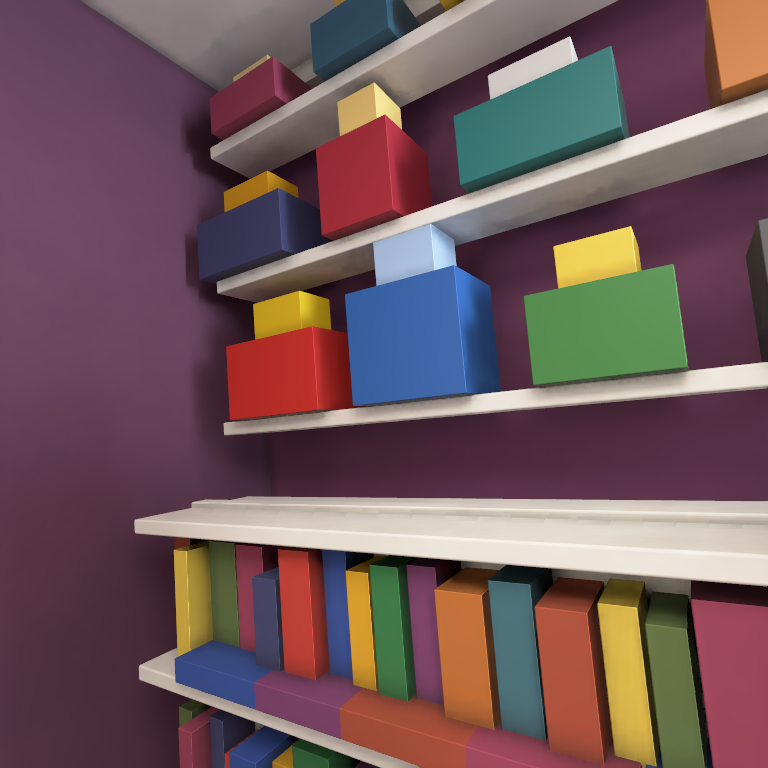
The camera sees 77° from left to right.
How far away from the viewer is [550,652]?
0.669m

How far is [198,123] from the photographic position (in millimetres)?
1699

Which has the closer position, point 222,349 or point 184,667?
point 184,667

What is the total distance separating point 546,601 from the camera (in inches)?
27.48

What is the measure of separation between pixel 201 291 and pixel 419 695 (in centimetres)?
134.3

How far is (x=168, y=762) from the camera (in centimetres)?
134.8

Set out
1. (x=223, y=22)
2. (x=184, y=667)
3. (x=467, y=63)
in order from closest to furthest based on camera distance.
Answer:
(x=184, y=667) → (x=467, y=63) → (x=223, y=22)

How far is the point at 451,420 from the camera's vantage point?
4.602 ft

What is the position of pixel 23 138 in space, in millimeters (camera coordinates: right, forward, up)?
(-910, 1225, 620)

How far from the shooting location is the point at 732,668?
564 mm

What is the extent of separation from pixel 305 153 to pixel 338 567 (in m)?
1.304

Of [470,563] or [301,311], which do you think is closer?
[470,563]

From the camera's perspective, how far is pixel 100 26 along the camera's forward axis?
1.434m

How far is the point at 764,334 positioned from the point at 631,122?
636 millimetres

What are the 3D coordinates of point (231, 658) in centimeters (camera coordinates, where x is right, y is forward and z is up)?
(-32.2, 102.5, -58.0)

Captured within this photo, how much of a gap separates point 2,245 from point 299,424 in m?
0.829

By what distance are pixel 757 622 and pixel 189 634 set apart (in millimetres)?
1056

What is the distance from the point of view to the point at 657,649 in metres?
0.611

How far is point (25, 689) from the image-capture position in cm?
109.5

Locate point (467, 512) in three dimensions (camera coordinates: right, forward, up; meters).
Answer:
(0.153, 0.889, -0.236)

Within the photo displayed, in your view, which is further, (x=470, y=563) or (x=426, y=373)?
(x=426, y=373)

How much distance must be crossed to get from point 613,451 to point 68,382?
1.376 m

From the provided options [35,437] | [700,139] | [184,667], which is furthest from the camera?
[35,437]
